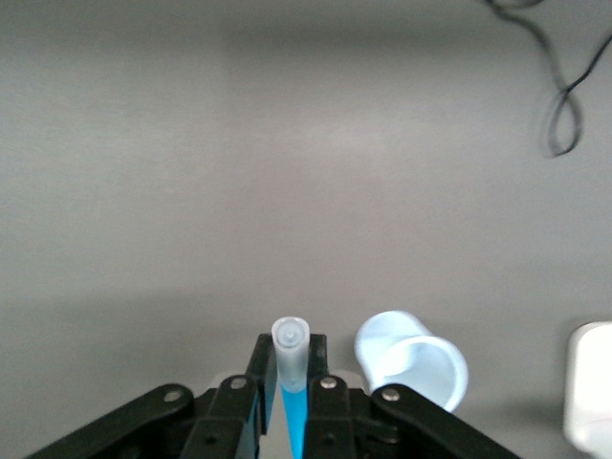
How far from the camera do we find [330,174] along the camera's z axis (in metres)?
0.423

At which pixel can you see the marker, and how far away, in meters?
(291,350), 0.139 meters

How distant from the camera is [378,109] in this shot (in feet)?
1.382

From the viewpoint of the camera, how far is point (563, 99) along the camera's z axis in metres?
0.443

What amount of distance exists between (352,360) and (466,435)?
37.3 cm

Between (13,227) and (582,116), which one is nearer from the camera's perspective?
(13,227)

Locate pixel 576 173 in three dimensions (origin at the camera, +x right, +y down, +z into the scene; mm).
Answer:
(331, -71, 454)

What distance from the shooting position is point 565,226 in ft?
1.507

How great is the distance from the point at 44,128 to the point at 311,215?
0.979ft

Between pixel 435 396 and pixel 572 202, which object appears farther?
pixel 572 202

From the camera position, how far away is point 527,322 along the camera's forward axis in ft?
1.533

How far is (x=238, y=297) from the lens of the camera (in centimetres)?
42.6

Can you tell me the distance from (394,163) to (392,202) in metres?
0.044

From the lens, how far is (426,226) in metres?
0.441

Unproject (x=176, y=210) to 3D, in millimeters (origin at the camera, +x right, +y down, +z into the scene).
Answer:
(-146, -22, 409)

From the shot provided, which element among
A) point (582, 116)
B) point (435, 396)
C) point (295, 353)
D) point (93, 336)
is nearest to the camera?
point (295, 353)

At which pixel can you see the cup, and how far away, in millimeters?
[412, 371], 435 millimeters

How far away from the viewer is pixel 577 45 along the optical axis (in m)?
0.438

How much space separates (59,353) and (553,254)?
1.965 feet
